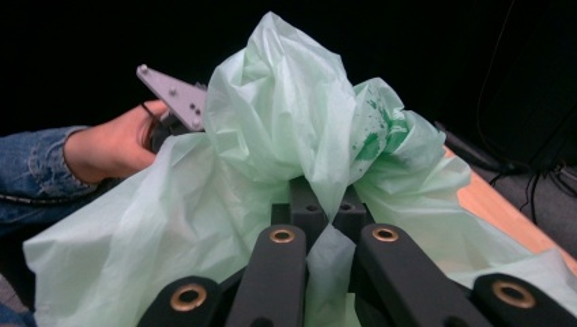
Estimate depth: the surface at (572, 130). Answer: Approx. 1.31 m
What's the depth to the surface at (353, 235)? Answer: Approx. 0.08 m
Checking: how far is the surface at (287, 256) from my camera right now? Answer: Approx. 0.06 m
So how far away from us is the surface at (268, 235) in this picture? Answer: Approx. 0.07 m
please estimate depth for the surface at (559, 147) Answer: Approx. 1.39 m
